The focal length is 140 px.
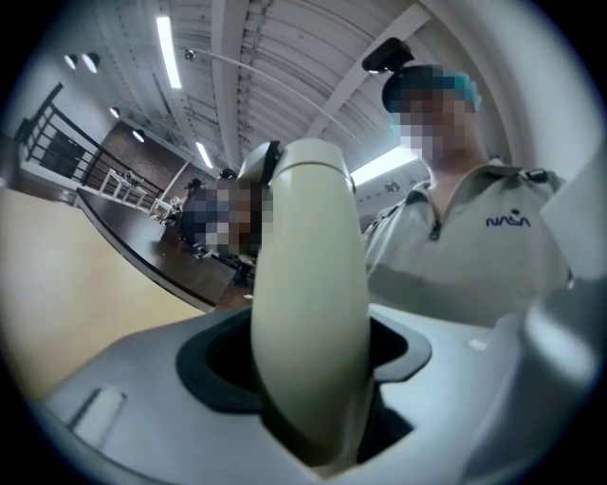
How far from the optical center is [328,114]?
3.915 feet

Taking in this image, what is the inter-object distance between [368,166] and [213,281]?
1706 mm

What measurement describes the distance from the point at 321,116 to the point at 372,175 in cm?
88.2

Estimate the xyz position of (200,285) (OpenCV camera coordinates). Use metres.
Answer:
(-0.522, 0.249, 0.604)

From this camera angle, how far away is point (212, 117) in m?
2.229

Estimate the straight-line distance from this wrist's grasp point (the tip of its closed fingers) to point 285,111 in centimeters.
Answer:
246.7

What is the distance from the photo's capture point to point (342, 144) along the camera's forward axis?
1839 mm

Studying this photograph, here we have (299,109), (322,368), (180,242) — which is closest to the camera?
(322,368)

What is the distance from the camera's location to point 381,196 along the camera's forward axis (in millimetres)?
2439

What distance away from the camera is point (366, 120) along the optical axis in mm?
1342

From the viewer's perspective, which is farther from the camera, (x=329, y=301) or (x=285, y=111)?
(x=285, y=111)

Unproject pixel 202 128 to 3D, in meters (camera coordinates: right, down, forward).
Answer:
(-2.627, -2.779, 2.672)

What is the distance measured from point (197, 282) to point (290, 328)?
0.794 metres

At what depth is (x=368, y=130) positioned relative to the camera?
145.1 cm

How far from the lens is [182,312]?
0.356 meters

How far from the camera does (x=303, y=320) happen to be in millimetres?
61

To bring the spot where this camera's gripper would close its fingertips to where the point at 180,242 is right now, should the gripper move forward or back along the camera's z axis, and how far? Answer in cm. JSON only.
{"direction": "forward", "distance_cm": 74.9}

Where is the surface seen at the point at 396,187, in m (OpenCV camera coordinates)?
(1.088, -0.583, 1.475)

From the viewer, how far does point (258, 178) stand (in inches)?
4.35

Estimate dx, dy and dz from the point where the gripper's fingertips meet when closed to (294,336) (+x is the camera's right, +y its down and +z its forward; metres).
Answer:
(-0.013, -0.005, -0.050)

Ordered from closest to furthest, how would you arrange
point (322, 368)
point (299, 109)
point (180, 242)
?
1. point (322, 368)
2. point (180, 242)
3. point (299, 109)

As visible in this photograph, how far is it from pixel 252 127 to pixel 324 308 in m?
3.158

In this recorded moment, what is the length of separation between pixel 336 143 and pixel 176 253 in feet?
7.454

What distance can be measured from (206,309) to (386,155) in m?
1.716
